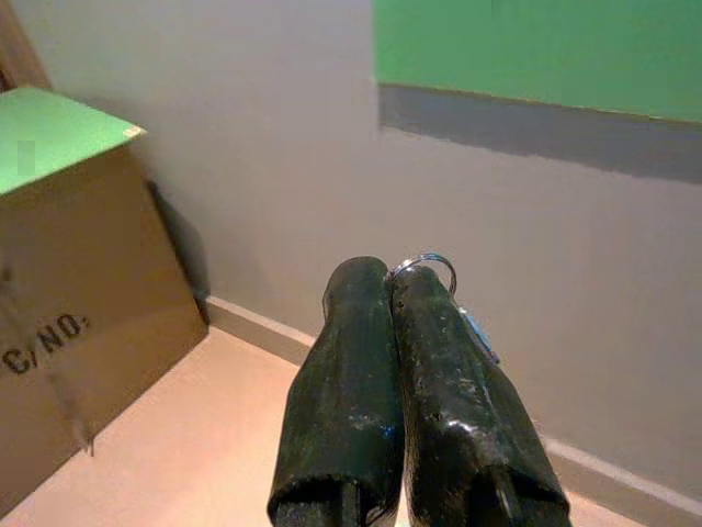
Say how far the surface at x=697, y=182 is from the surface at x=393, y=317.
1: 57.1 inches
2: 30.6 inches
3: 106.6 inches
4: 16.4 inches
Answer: 4
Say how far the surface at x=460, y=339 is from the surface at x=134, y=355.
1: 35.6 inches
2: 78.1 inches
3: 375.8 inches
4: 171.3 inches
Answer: 1
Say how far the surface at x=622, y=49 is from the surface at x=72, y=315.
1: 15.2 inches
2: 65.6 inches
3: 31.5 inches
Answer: 3
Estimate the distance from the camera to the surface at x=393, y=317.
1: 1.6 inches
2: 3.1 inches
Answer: 2
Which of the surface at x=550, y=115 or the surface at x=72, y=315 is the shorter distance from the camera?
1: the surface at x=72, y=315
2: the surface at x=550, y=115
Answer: 2
